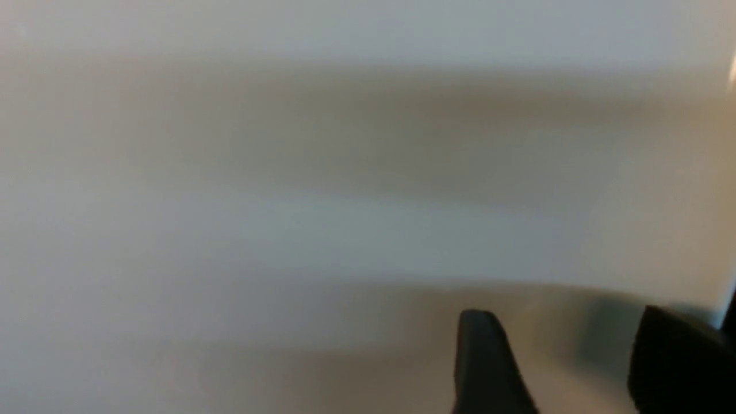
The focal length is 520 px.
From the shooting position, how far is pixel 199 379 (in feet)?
0.500

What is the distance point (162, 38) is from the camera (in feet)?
0.381

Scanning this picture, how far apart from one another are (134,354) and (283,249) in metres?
0.059

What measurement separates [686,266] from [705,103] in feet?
0.130

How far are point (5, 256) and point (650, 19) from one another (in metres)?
0.169

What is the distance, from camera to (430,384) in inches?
5.66

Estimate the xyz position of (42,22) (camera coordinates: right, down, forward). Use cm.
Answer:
(-7.6, -4.4, 11.8)

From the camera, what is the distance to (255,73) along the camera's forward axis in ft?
0.381

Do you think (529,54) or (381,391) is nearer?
(529,54)

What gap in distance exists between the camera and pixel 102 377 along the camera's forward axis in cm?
15.5

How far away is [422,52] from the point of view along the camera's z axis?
0.111 m

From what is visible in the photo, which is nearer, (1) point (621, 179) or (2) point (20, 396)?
(1) point (621, 179)

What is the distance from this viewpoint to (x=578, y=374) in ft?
0.457

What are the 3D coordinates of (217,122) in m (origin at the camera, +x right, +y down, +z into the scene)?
(-0.038, -0.022, 0.122)

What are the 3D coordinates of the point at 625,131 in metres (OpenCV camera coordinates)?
(0.054, -0.019, 0.115)

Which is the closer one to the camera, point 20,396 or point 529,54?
point 529,54

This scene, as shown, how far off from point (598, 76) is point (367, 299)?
7.6cm

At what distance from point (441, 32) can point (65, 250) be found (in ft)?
0.368

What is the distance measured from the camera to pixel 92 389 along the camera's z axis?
0.517ft

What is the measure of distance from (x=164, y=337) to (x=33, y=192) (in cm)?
5.1

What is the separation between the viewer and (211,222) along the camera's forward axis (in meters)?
0.132
